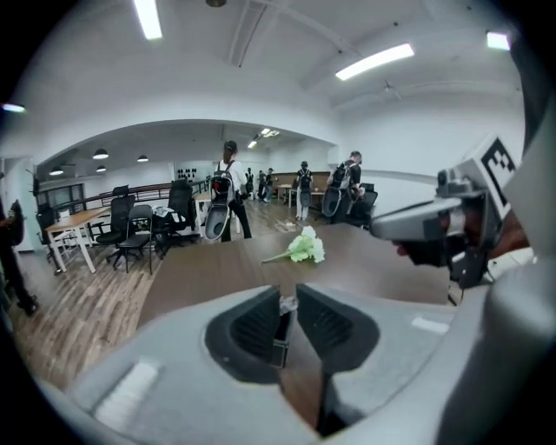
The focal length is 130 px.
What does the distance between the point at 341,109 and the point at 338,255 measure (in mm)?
4325

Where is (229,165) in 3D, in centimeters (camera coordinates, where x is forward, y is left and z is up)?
(165.2, 71.5, 76.3)

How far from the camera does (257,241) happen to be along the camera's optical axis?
734 mm

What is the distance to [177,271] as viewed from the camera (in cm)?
44.0

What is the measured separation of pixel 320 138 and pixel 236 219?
9.480 ft

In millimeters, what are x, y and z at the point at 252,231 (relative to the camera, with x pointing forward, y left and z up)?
(2843, 651, -231)

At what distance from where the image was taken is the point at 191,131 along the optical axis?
3.890m

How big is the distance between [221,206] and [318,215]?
132.31 inches

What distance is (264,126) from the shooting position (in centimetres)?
241.0

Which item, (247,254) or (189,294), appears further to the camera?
(247,254)

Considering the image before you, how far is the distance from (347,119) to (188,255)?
4537 millimetres

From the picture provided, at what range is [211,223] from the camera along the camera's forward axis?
5.401ft

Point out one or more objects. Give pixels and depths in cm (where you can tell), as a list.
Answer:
- table [365,268]: 51.6 cm
- pen [281,335]

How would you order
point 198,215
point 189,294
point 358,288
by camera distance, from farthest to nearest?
1. point 198,215
2. point 358,288
3. point 189,294

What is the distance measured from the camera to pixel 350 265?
54.1cm

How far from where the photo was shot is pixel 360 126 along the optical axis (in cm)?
273.5

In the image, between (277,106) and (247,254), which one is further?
(277,106)

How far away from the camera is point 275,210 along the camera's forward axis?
461.2 centimetres
